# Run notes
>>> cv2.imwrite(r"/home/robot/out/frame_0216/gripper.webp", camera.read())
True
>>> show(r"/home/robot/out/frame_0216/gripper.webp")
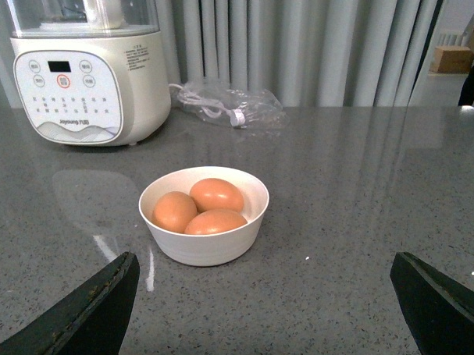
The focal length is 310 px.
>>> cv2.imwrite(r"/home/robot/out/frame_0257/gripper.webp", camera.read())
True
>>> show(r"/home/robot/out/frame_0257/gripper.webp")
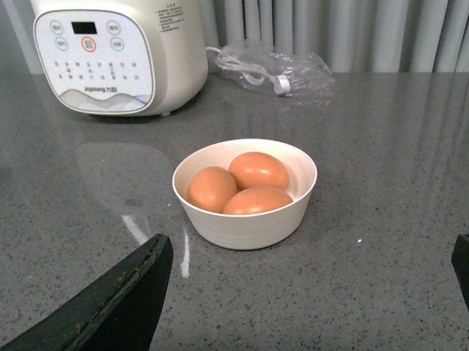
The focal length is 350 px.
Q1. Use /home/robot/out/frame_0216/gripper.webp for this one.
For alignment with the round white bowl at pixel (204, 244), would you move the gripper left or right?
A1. left

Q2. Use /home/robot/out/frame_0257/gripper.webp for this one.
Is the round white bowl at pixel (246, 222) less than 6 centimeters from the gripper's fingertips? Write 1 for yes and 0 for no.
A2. 0

